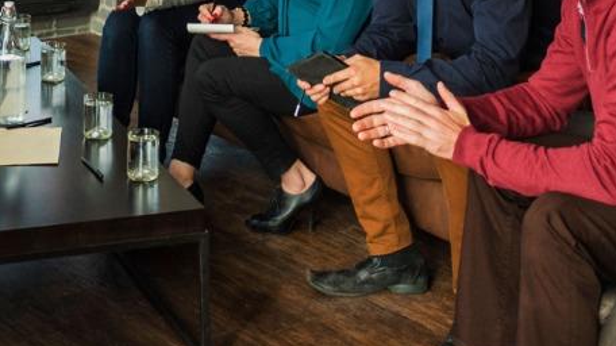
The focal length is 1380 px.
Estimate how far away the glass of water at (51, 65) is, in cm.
413.3
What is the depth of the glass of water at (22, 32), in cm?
433.2
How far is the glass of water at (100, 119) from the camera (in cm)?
360.4
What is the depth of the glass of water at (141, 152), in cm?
329.7
